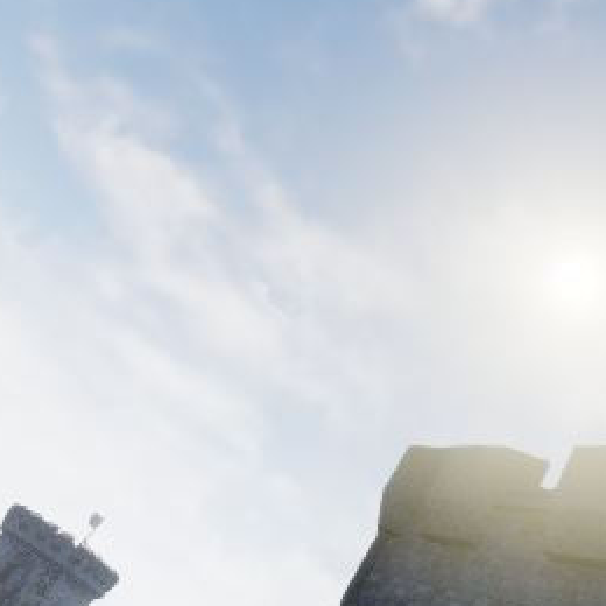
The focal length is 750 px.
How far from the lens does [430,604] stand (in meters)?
12.5

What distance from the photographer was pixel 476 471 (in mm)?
13141

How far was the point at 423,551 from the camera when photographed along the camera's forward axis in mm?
13578

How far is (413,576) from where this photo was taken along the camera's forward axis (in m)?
13.3

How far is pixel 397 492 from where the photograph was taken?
14897 mm

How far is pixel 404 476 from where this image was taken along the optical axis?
15.1 m

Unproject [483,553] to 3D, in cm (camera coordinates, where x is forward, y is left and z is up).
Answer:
(1233, -313, -421)

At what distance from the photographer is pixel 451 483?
1347 centimetres

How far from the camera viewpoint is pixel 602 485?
10629mm

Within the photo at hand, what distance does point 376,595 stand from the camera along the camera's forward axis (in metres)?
13.7
